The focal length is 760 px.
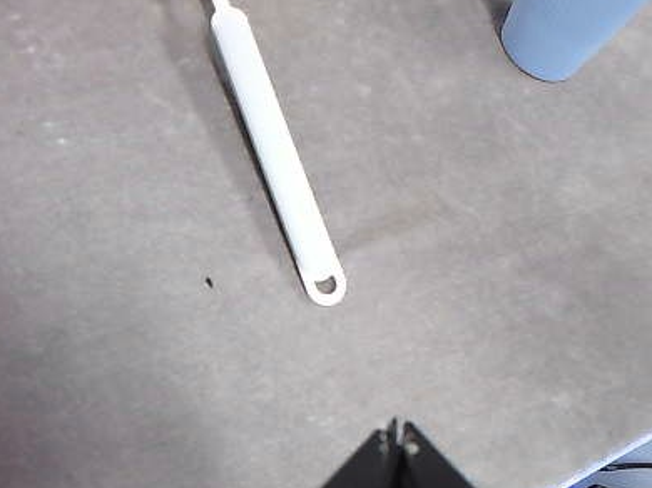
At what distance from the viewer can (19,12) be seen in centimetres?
40.1

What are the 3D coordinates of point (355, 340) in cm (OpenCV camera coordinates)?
(1.4, 4.5, 35.5)

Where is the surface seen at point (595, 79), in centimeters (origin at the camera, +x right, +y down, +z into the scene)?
(18.1, -11.1, 50.4)

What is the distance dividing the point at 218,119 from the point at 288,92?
46 mm

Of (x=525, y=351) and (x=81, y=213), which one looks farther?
(x=525, y=351)

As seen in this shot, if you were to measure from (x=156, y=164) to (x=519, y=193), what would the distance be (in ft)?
0.655

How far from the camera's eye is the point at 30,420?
0.301 meters

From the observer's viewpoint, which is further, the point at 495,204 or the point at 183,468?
the point at 495,204

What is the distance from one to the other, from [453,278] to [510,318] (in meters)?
0.036

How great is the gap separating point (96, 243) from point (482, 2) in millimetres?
308

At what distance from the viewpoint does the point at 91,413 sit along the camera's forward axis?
1.010ft

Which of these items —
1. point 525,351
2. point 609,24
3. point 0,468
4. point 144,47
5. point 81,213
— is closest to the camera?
point 0,468

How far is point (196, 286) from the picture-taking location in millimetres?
348

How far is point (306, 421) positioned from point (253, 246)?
8.9 centimetres

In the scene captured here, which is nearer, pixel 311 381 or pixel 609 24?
pixel 311 381

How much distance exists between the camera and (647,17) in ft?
1.829

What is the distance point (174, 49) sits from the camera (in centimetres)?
41.8

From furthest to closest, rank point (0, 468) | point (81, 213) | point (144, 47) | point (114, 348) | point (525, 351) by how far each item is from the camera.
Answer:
point (144, 47)
point (525, 351)
point (81, 213)
point (114, 348)
point (0, 468)

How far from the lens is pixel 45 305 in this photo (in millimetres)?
326

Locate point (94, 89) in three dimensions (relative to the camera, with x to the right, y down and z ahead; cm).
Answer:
(-11.2, -7.5, 39.0)

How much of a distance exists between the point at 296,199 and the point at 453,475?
0.273 meters

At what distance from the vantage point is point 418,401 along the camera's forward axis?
0.347 metres

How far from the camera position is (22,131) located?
1.202 feet
